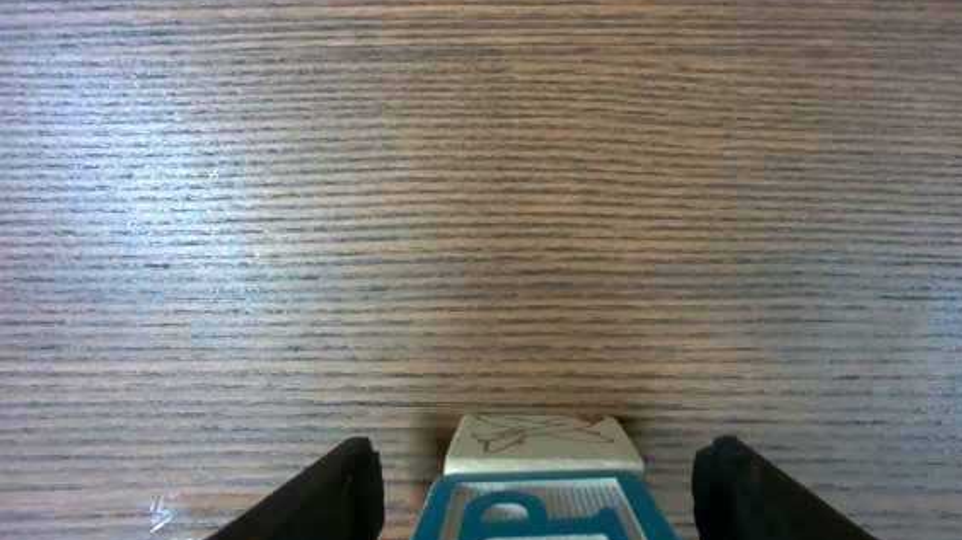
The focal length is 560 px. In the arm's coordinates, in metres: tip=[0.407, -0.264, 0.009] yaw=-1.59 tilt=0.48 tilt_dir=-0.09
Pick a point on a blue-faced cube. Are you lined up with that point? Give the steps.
Blue-faced cube: at (536, 525)
Where the gripper would land: (541, 467)
Error right in the image ≈ -0.002 m
Error up in the image ≈ 0.002 m
Image right, in the arm's axes = (cos(yaw), sin(yaw)) = (cos(-1.59), sin(-1.59)) = (-0.019, -1.000)
Image up, in the arm's axes = (-sin(yaw), cos(yaw)) = (1.000, -0.019)
Move = error right * image right + error up * image up = -0.002 * (-0.019, -1.000) + 0.002 * (1.000, -0.019) = (0.002, 0.002) m
Target = tip + move = (0.407, -0.264) + (0.002, 0.002) = (0.409, -0.262) m
Length of the move = sqrt(0.002^2 + 0.002^2) = 0.003 m
Lined up (within 0.02 m)? 0.003 < 0.02, so yes
